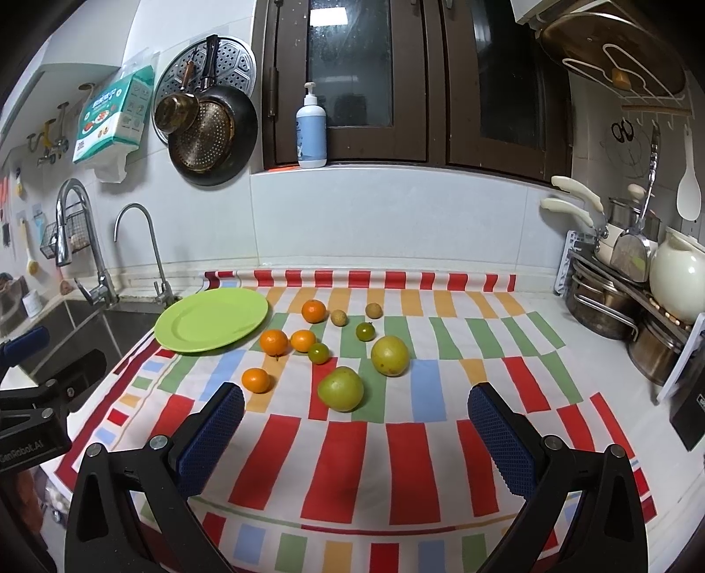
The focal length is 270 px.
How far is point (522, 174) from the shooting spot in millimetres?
502

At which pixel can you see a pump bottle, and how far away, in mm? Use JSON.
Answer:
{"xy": [312, 129], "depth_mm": 445}

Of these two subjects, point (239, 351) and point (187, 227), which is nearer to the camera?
point (239, 351)

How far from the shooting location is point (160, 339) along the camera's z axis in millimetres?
359

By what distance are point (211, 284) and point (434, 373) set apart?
1.753 feet

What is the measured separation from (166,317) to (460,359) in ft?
1.69

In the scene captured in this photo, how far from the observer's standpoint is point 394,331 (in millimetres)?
429

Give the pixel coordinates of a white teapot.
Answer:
(677,276)

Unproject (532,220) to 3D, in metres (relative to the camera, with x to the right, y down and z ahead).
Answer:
(0.390, -0.184, 0.492)

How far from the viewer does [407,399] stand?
30.3 cm

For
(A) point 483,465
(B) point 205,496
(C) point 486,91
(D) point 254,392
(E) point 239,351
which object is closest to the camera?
(B) point 205,496

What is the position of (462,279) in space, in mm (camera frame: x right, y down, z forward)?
(224, -51, 543)

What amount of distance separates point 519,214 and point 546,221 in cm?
7.8

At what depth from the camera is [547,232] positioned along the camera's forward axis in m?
0.50

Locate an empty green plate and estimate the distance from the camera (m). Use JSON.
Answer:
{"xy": [212, 318], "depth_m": 0.450}

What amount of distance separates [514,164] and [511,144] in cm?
4.9

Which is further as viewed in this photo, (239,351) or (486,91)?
(486,91)

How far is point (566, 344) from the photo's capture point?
0.34m

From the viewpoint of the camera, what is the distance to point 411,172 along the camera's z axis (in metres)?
0.47

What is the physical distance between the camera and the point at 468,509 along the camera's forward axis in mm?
174
